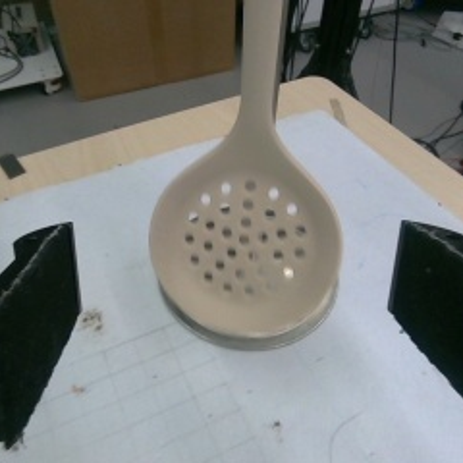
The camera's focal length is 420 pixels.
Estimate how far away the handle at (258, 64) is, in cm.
18.2
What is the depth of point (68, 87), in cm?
190.6
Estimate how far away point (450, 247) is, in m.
0.08
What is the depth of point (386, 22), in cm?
228.8
